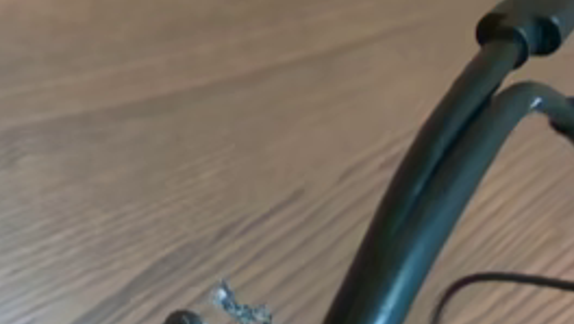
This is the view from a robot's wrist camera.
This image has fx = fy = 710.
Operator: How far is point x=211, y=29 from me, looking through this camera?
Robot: Around 49.1 cm.
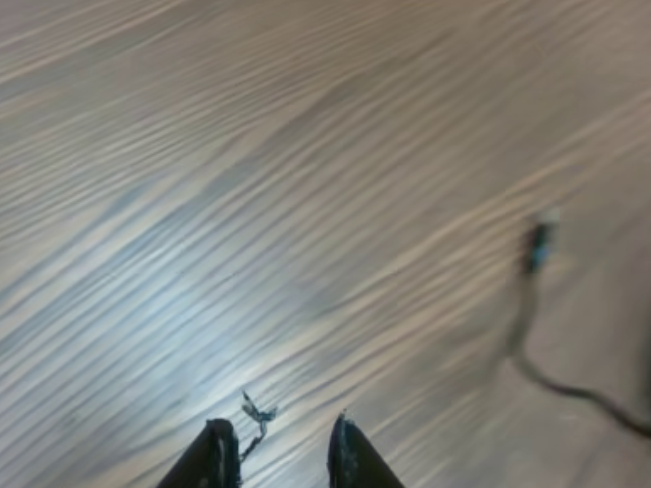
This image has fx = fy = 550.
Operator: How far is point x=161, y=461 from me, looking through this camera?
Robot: Around 27.0 cm.
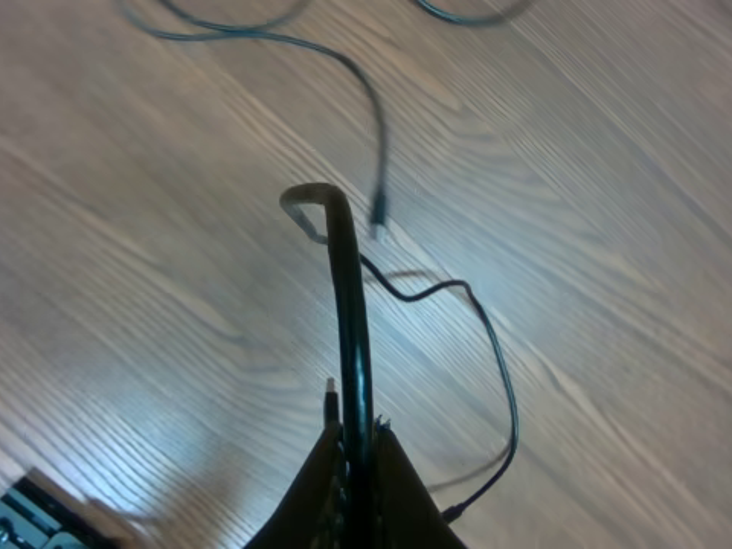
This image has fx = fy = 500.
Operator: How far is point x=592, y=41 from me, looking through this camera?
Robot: Around 46.5 cm.
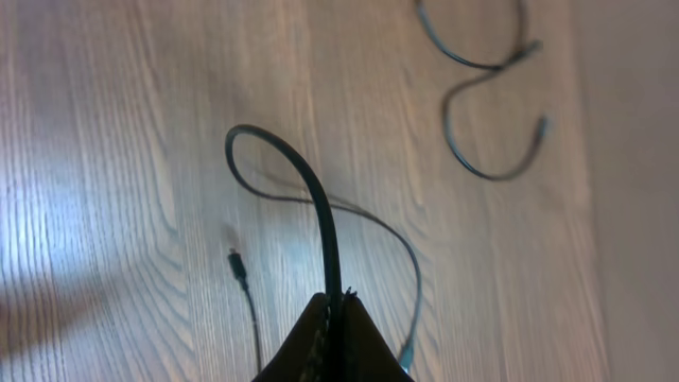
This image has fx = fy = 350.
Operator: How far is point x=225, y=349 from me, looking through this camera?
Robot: Around 37.7 cm.
